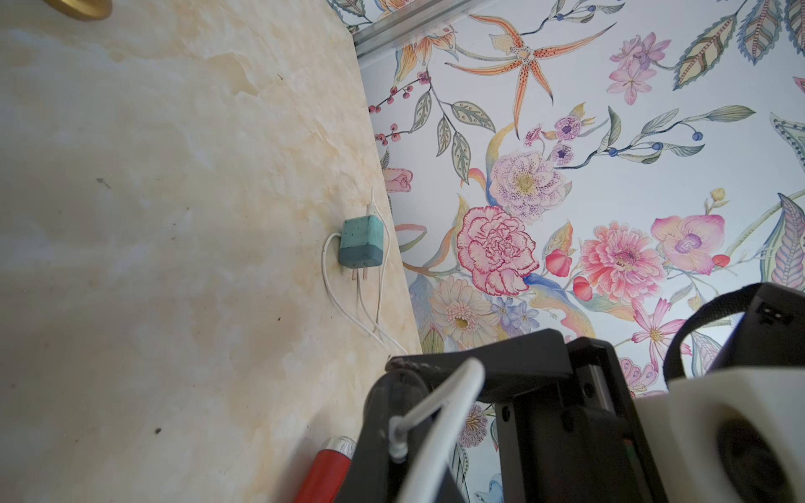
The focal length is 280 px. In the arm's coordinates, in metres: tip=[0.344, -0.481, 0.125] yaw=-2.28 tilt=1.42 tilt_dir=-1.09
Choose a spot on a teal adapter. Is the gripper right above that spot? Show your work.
Teal adapter: pixel (361, 241)
Going straight down, the gripper lands at: (170, 428)
Offset right in the image ≈ 0.089 m
Offset up in the image ≈ 0.163 m
Image right, in the arm's axes = (cos(yaw), sin(yaw)) = (cos(-2.28), sin(-2.28)) = (-0.651, -0.759)
Image up, in the arm's axes = (-sin(yaw), cos(yaw)) = (0.759, -0.651)
Move = offset right × image right + offset up × image up = 0.089 × (-0.651, -0.759) + 0.163 × (0.759, -0.651) = (0.066, -0.174) m
Target = tip + move = (0.344, -0.481) + (0.066, -0.174) = (0.410, -0.655) m
Length of the move = √(0.066² + (-0.174)²) = 0.186 m
Lined up (within 0.02 m)? 0.186 ≥ 0.02, so no
